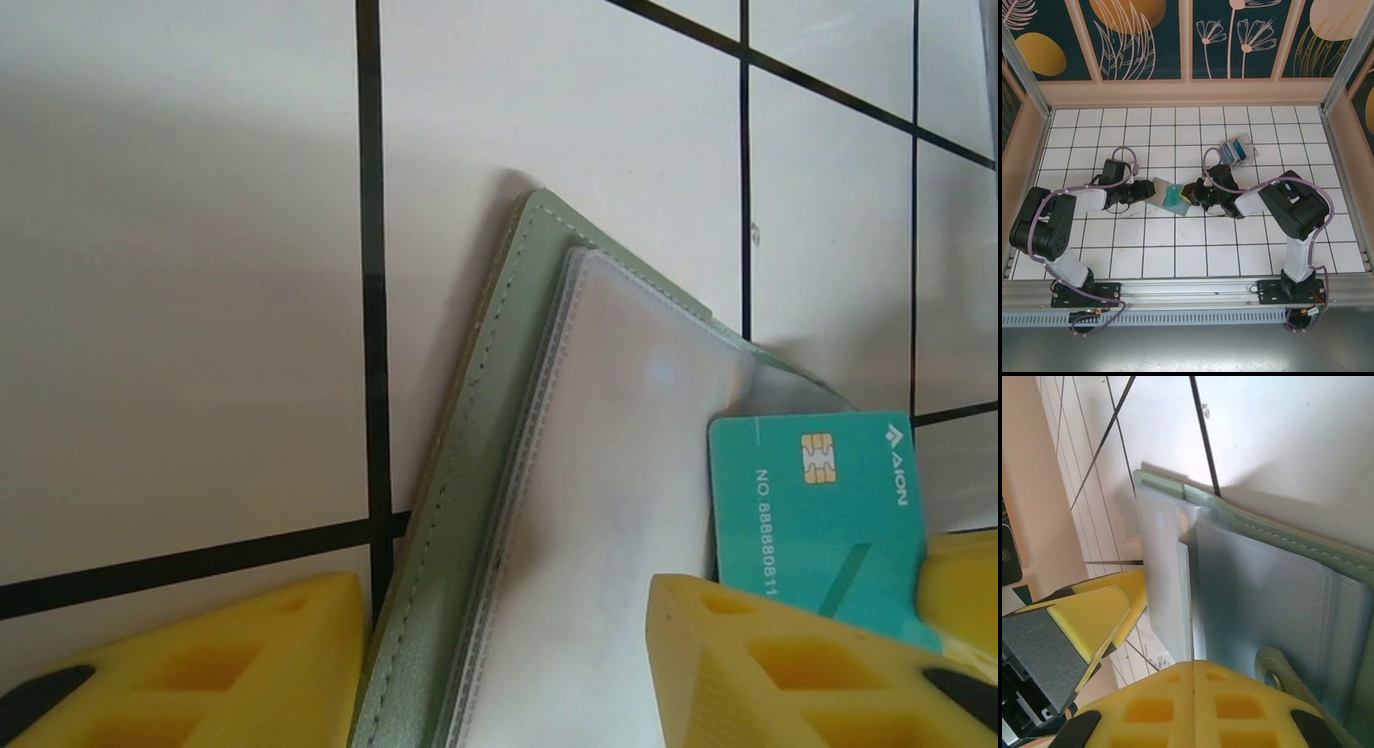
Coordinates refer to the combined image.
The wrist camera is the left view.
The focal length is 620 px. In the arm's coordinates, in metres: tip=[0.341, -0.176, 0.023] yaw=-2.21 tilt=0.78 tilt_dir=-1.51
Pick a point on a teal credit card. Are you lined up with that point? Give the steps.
Teal credit card: pixel (815, 510)
Spot straight below the gripper: (478, 589)
Gap right in the picture ~ 0.082 m
Gap up in the picture ~ 0.004 m
Picture right, in the arm's axes = (cos(yaw), sin(yaw)) = (cos(-2.21), sin(-2.21)) = (-0.597, -0.803)
Picture up, in the arm's axes = (-sin(yaw), cos(yaw)) = (0.803, -0.597)
Move = gap right * picture right + gap up * picture up = 0.082 * (-0.597, -0.803) + 0.004 * (0.803, -0.597) = (-0.046, -0.068) m
Target = tip + move = (0.341, -0.176) + (-0.046, -0.068) = (0.295, -0.244) m
Length of the move = sqrt((-0.046)**2 + (-0.068)**2) = 0.082 m
Lined up (within 0.02 m)? 0.082 >= 0.02, so no
